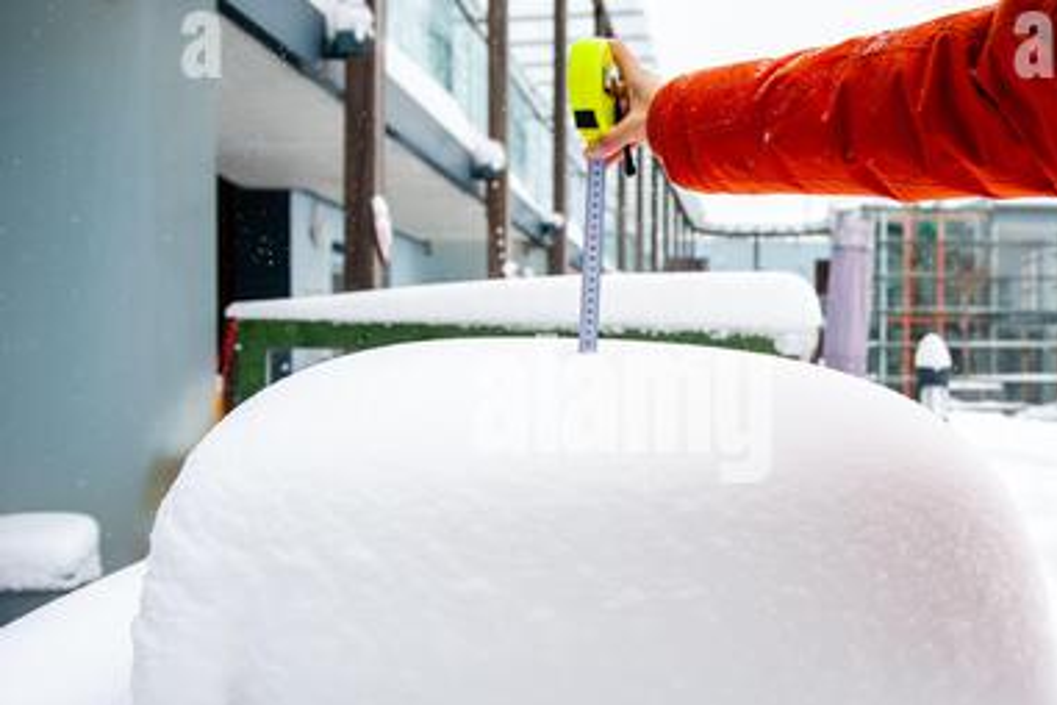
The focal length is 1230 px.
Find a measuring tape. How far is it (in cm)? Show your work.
Location: (592, 129)
Opposite edges: (592, 351), (595, 40)
Apparent size = √((595 − 592)² + (351 − 40)²) = 311 px
Physical size ≈ 22.8 cm
Distance from the camera = focal length × physical size / apparent size = 1230 × 22.8 / 311 = 90.2 cm
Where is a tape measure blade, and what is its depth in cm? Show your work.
Location: (592, 256)
Opposite edges: (586, 351), (597, 162)
Apparent size = √((597 − 586)² + (351 − 162)²) = 189 px
Physical size ≈ 14.6 cm
Distance from the camera = focal length × physical size / apparent size = 1230 × 14.6 / 189 = 95.0 cm
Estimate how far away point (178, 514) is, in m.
0.73
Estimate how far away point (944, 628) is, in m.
0.74
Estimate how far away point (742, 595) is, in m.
0.72
